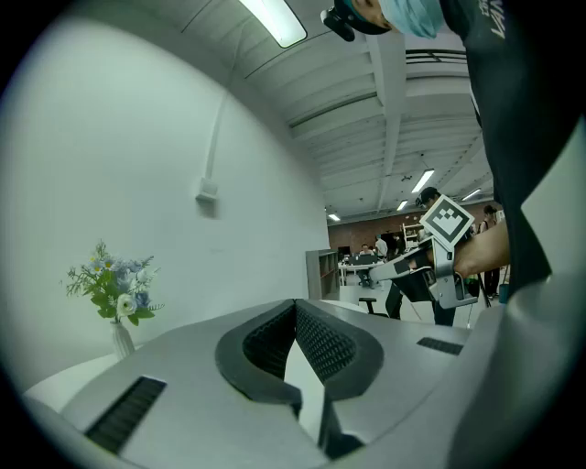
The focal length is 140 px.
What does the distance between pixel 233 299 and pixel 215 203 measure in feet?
1.63

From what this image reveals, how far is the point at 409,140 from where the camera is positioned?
1.90 m

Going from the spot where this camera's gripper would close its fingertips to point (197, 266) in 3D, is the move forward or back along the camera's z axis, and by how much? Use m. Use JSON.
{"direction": "forward", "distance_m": 0.401}

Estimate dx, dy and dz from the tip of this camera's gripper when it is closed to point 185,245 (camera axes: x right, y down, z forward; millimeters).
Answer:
(-451, -5, 368)

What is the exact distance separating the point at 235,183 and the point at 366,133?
2399 millimetres

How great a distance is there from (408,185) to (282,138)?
15.134ft

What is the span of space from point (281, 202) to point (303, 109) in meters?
1.39

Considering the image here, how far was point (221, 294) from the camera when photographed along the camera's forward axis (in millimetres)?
585

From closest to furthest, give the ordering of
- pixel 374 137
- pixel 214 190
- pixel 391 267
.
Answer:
1. pixel 391 267
2. pixel 214 190
3. pixel 374 137

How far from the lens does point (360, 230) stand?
532.3cm

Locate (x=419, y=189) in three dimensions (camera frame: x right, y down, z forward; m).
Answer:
(4.346, -1.557, 3.700)

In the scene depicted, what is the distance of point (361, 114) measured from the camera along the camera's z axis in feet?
4.22

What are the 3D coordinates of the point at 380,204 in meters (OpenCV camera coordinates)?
(3.305, -1.126, 4.762)

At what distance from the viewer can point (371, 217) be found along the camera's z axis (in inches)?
202.49

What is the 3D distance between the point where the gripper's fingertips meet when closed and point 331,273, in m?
2.02

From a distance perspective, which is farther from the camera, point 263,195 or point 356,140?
point 356,140

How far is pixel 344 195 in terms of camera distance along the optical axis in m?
4.50

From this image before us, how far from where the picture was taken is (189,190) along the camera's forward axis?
509mm

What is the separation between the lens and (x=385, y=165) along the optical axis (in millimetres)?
2755

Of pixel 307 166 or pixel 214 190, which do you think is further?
pixel 307 166

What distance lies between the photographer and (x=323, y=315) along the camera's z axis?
0.08m

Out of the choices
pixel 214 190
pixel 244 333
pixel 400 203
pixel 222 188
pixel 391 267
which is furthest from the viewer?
pixel 400 203

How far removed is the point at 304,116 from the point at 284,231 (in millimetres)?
1647

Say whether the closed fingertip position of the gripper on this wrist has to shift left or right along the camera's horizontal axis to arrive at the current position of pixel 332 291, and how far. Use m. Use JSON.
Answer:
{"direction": "right", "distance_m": 0.577}

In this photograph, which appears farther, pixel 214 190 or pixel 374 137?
pixel 374 137

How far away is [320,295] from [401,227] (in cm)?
552.3

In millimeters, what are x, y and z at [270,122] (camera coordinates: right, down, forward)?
(-254, -1196, 1234)
